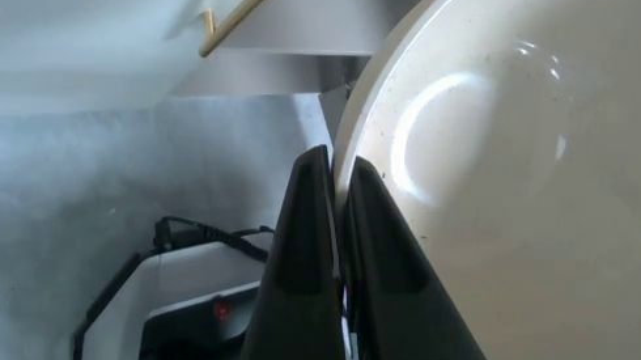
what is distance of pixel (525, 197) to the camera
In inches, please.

7.9 inches

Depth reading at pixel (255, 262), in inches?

32.8 inches

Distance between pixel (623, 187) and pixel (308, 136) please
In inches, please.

36.6 inches

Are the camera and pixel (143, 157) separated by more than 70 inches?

No

